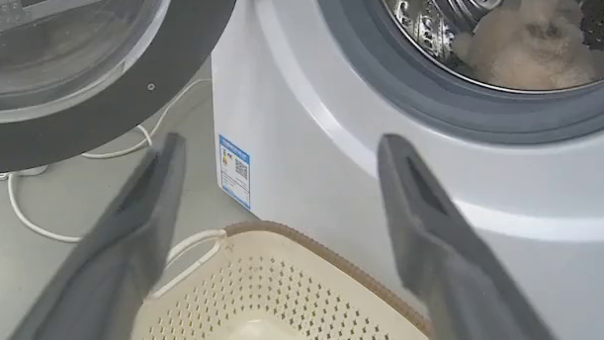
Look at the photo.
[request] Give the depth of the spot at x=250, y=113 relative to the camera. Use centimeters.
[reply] 62.8 centimeters.
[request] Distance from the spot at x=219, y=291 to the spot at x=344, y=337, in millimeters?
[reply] 154 millimeters.
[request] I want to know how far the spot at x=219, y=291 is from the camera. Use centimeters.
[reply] 59.1 centimeters.
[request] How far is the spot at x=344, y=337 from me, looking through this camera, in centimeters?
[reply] 57.9 centimeters.
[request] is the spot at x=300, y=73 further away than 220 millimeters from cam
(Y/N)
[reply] Y.
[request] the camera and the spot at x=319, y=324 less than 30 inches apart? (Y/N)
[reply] Y.
